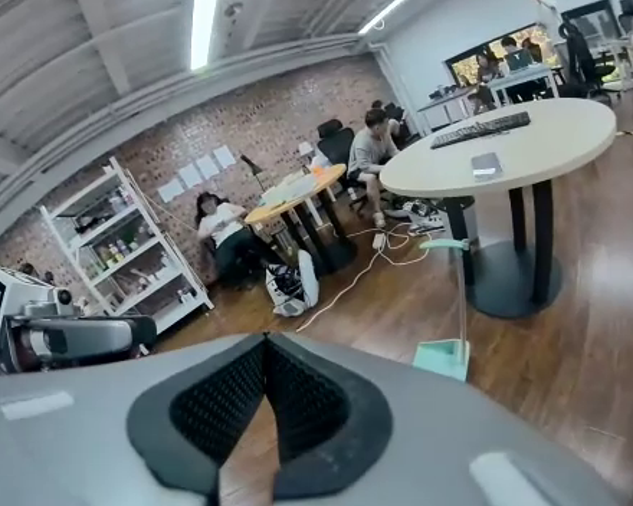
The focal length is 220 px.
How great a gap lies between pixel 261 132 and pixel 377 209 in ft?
6.55

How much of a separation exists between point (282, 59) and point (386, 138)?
8.025 ft

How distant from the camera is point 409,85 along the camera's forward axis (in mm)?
3907

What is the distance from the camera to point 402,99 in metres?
4.23

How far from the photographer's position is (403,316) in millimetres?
1167

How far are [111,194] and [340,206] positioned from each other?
3.04m

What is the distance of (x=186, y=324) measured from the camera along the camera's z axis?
212.8 cm

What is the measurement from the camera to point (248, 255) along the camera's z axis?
87.13 inches

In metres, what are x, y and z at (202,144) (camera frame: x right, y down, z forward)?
(-1.455, -1.413, 2.338)

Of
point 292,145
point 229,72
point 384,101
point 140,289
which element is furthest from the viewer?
point 384,101

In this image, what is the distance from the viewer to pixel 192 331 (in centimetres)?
195.1

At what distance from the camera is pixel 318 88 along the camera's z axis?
3.19m

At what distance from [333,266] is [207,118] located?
2.50 metres

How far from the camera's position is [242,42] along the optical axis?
73.57 inches

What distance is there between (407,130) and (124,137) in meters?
4.32

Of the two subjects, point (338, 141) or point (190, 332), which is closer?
point (190, 332)

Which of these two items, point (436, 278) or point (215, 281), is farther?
point (215, 281)

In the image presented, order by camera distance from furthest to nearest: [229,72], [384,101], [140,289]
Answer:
1. [384,101]
2. [229,72]
3. [140,289]

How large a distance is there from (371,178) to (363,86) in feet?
10.76

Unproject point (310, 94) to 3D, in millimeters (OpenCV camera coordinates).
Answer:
(-12, -2657, 3110)

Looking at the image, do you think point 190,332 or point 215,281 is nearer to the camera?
point 190,332

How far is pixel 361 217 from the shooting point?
252.2 cm

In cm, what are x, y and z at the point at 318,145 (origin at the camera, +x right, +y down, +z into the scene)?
(6.0, -131.6, 250.2)
